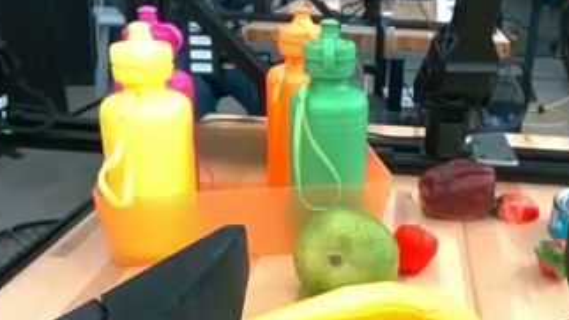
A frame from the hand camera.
Query: Would the gripper still be short of the strawberry near [416, 250] after advancing 10 cm in the direction it points?
1) Yes
2) No
Result: 1) Yes
